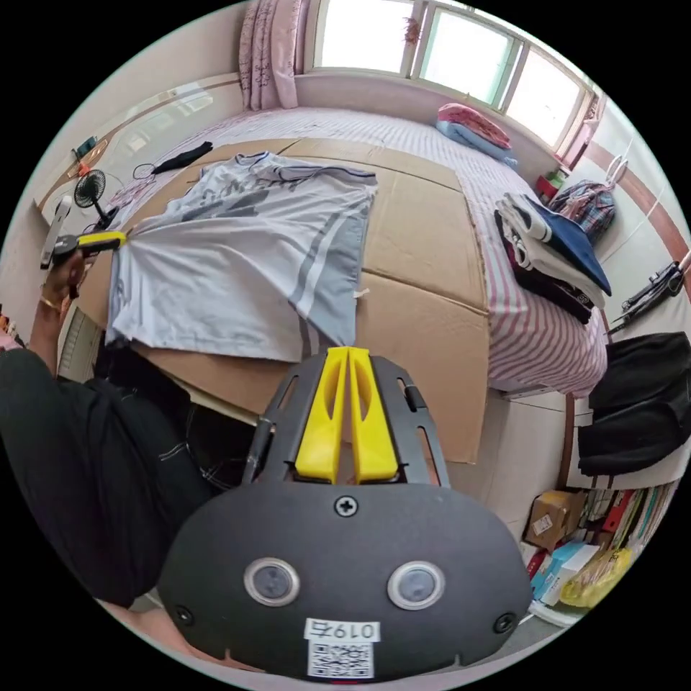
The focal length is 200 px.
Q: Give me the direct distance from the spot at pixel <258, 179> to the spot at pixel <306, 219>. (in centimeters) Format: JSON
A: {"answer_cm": 30.1}
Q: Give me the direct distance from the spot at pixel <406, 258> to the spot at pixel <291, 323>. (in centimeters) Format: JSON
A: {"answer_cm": 26.5}
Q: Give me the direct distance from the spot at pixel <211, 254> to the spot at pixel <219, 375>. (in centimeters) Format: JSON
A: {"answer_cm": 26.1}
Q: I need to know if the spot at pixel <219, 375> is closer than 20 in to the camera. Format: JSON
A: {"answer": true}
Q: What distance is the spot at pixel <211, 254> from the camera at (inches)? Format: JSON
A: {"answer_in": 13.3}
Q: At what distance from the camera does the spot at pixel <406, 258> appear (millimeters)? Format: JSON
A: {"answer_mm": 381}
